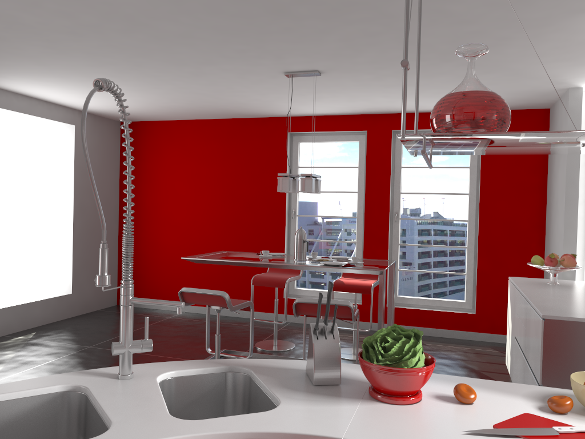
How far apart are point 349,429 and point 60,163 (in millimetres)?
6083

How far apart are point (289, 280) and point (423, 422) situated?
3.77 m

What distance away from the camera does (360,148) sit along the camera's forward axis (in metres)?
6.24

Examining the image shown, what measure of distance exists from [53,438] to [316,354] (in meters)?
0.83

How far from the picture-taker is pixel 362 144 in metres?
6.23

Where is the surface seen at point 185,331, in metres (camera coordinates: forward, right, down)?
(5.81, -1.22, 1.28)

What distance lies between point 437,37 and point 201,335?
12.8 feet

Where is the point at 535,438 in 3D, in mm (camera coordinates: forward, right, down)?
(1249, 598, 539)

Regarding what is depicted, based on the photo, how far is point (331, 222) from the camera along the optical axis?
638 cm

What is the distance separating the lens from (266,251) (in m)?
4.47

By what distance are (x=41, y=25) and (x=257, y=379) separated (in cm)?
292

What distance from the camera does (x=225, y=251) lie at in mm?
4935

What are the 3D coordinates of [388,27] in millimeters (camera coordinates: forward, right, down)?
(3218, 608, -1217)

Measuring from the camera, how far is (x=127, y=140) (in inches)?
62.5

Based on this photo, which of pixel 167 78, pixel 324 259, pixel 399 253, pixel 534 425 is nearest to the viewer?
pixel 534 425

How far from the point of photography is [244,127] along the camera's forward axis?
6.59 meters

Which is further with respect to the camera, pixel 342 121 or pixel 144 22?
pixel 342 121

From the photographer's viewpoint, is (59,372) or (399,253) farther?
(399,253)

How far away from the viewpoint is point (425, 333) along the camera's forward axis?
19.4 feet

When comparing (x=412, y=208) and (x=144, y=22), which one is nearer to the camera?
(x=144, y=22)

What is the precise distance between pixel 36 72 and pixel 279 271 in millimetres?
3003

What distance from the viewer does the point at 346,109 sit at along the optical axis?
585 centimetres

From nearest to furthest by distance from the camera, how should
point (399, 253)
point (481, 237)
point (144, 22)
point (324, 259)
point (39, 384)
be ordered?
point (39, 384)
point (144, 22)
point (324, 259)
point (481, 237)
point (399, 253)
